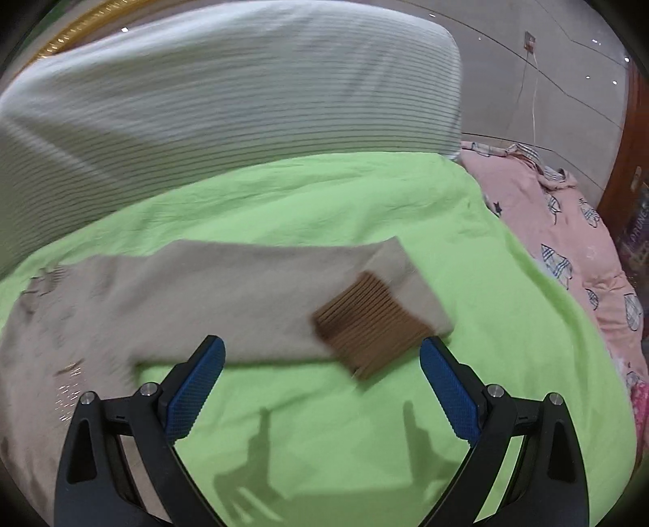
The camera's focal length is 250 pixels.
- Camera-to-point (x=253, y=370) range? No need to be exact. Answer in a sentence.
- The camera sees point (x=253, y=370) at a depth of 0.19 m.
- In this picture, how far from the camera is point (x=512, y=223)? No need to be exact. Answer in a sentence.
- Relative to the camera, point (x=512, y=223) sits at a depth of 0.49 m.
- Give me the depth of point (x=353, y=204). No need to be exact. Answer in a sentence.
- The camera's distance to point (x=353, y=204) comes out to 0.31 m.
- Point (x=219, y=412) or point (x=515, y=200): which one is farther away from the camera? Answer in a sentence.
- Of point (x=219, y=412) and point (x=515, y=200), the one sitting further away is point (x=515, y=200).
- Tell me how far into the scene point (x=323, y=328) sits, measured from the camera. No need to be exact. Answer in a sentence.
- From the viewpoint of this photo, point (x=323, y=328) is 0.19 m away.
